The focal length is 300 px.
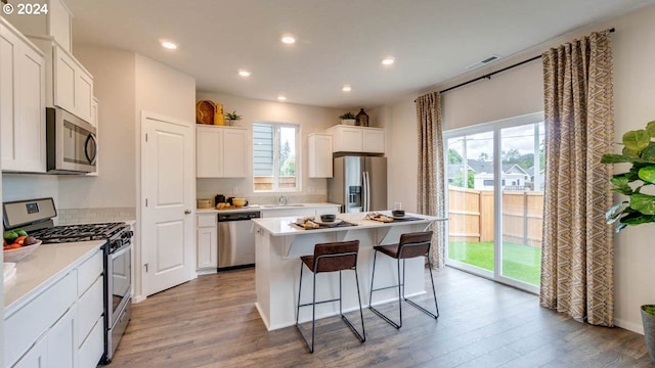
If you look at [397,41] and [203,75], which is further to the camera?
[203,75]

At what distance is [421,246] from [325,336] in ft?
4.04

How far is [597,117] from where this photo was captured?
2.74 metres

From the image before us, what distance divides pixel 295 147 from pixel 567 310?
459cm

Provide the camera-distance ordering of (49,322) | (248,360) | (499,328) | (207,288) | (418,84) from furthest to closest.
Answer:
(418,84)
(207,288)
(499,328)
(248,360)
(49,322)

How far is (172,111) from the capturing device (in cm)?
387

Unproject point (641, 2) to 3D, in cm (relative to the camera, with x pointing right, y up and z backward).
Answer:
(266, 154, -250)

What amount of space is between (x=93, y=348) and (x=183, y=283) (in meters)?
2.02

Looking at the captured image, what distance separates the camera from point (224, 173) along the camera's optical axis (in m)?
4.72

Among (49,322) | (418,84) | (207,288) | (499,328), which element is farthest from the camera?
(418,84)

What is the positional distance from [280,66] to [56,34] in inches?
85.0

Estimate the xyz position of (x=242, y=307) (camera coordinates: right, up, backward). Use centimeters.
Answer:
(-94, -135, -325)

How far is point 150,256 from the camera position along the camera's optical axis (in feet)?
11.7

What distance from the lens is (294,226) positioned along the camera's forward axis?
2.76 meters

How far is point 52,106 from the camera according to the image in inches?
84.1

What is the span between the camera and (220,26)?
2820mm

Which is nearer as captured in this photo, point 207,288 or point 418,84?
point 207,288

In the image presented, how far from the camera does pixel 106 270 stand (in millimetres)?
2209

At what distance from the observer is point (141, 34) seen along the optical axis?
2965mm

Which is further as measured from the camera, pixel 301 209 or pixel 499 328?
pixel 301 209

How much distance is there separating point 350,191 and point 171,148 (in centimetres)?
293

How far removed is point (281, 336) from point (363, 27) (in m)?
2.98

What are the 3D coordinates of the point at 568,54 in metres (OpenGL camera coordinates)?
(2.40, 1.29, -2.94)
